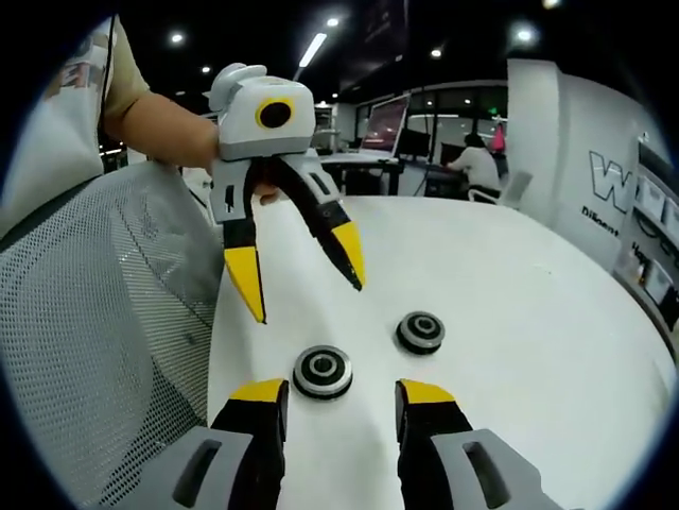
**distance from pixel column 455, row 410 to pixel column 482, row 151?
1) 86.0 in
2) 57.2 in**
1) 86.0 in

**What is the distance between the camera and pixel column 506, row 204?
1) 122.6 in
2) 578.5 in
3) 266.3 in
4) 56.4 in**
4) 56.4 in

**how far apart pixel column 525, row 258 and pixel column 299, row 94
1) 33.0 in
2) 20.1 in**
2) 20.1 in

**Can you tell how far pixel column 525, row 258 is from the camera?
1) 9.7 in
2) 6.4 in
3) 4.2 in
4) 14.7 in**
4) 14.7 in

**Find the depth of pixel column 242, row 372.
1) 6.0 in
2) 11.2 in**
1) 6.0 in

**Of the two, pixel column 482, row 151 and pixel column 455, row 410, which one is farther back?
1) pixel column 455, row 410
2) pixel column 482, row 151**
2) pixel column 482, row 151

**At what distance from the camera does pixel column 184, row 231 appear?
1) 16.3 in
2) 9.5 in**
2) 9.5 in

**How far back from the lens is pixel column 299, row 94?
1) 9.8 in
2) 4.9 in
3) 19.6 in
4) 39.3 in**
2) 4.9 in

